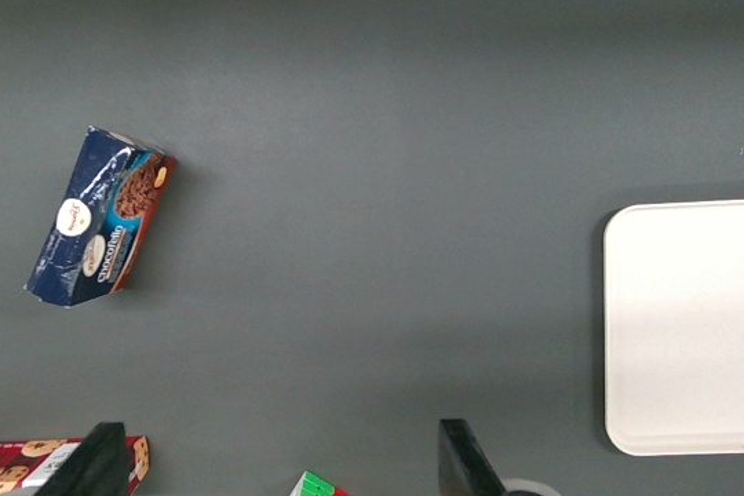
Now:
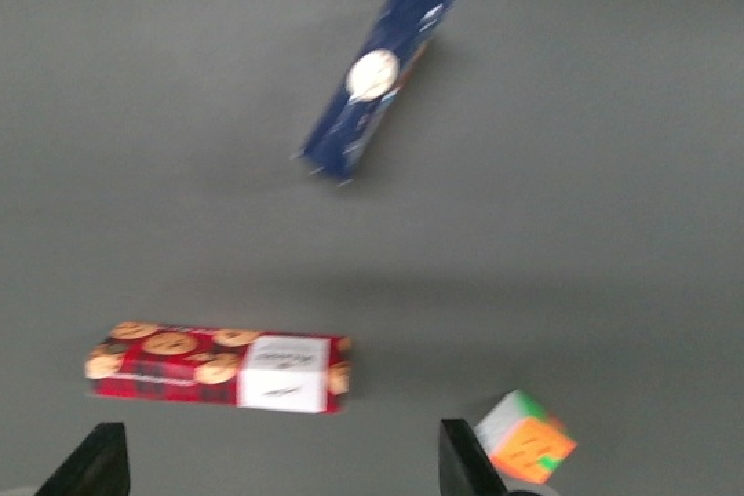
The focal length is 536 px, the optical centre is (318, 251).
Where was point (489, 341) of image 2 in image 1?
[276, 425]
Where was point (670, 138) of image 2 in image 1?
[397, 225]
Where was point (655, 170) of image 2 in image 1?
[390, 254]
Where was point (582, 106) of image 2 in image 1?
[315, 207]
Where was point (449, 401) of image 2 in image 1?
[251, 488]
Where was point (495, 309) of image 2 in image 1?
[275, 395]
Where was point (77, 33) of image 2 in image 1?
out of view
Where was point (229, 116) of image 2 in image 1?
[15, 249]
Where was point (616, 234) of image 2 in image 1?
[369, 315]
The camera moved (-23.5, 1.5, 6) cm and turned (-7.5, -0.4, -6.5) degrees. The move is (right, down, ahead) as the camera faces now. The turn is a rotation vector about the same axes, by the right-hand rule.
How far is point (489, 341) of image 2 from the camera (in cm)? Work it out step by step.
In image 1: (276, 425)
Lens distortion: small
Without the rotation = (276, 425) rotated by (7.5, 0.4, 6.5) degrees = (266, 345)
Parallax in x = 266 − 489 = -223 px
Pixels from centre = 266 − 318 = -52 px
Depth = (focal length × move right − pixels from centre × move ahead) ÷ parallax = (536 × (-23.5) − (-52) × 6) ÷ (-223) = (-12596 − (-312)) ÷ (-223) = -12284 ÷ (-223) = 55.1 cm
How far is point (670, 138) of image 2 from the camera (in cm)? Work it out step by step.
In image 1: (397, 225)
Lens distortion: small
Without the rotation = (397, 225) rotated by (7.5, 0.4, 6.5) degrees = (408, 163)
Parallax in x = 408 − 670 = -262 px
Pixels from centre = 408 − 318 = 90 px
Depth = (focal length × move right − pixels from centre × move ahead) ÷ parallax = (536 × (-23.5) − 90 × 6) ÷ (-262) = (-12596 − 540) ÷ (-262) = -13136 ÷ (-262) = 50.1 cm
